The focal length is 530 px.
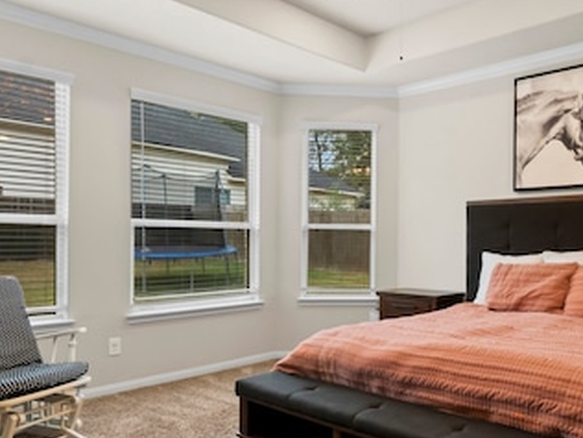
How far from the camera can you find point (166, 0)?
11.6 feet

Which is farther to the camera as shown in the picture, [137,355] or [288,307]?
[288,307]

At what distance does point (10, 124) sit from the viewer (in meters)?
3.97

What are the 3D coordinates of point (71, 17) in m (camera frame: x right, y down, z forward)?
(-1.38, -1.31, 4.02)

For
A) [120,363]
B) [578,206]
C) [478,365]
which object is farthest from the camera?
[120,363]

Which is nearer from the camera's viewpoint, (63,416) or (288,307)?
(63,416)

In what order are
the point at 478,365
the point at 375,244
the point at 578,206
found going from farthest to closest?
the point at 375,244 > the point at 578,206 > the point at 478,365

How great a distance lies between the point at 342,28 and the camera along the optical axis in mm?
4432

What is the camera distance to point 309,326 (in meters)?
5.10

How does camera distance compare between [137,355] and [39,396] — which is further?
[137,355]

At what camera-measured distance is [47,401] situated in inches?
130

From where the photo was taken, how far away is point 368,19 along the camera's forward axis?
4.23m

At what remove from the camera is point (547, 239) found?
3.70 meters

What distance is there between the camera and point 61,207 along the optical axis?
162 inches

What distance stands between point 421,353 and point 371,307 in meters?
2.77

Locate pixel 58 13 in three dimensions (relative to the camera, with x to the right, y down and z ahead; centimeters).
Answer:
(-144, -131, 397)

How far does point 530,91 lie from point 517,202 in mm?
884

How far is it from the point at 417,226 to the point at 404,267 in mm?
412

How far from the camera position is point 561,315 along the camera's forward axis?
118 inches

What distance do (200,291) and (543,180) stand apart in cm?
301

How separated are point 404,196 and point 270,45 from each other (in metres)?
1.81

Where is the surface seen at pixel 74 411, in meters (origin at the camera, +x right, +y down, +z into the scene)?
(-1.16, 1.08, 3.28)

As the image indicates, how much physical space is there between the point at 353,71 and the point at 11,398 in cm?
327
